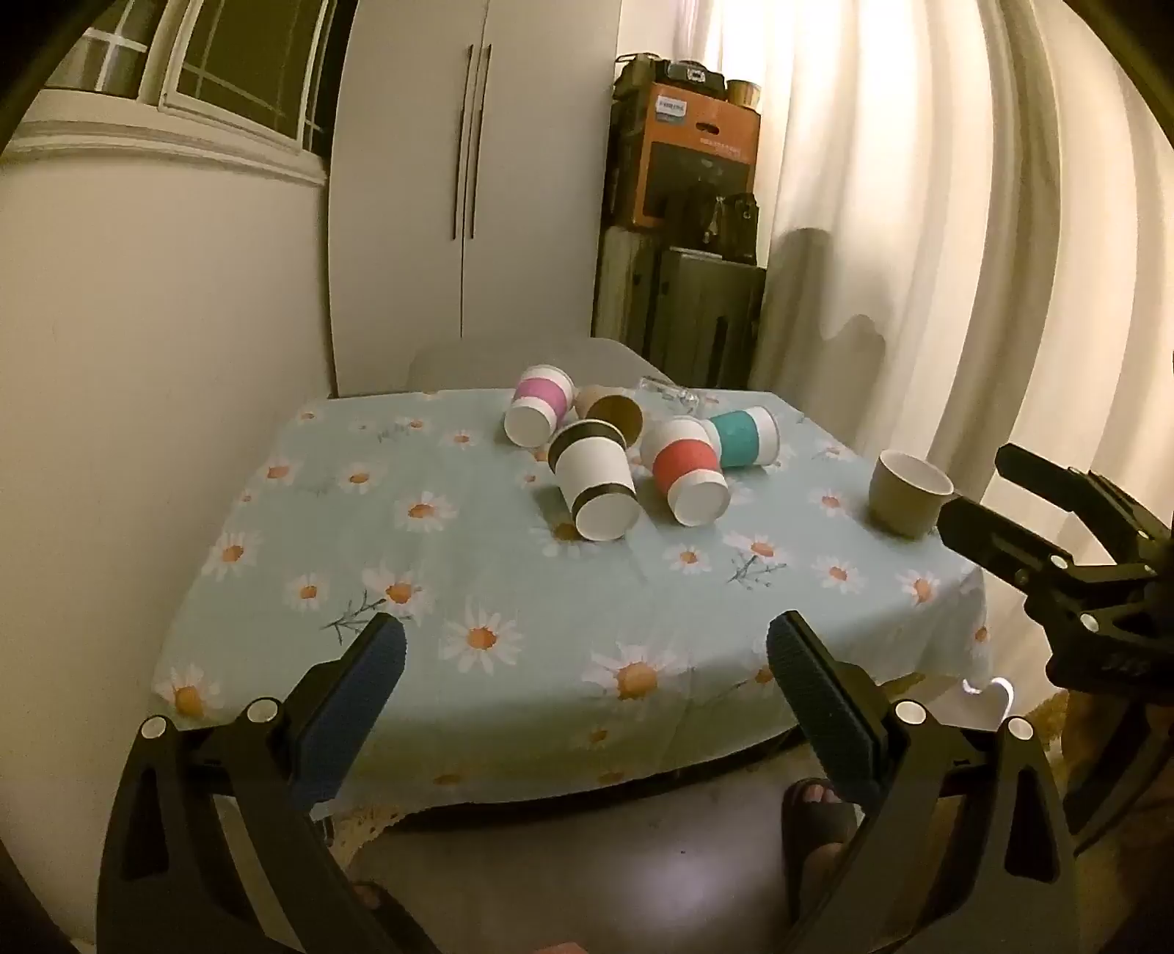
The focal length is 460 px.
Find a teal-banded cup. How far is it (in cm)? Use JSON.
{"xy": [743, 439], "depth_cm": 47.4}
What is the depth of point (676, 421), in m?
0.432
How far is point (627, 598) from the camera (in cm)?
32.2
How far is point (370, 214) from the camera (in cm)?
123.1
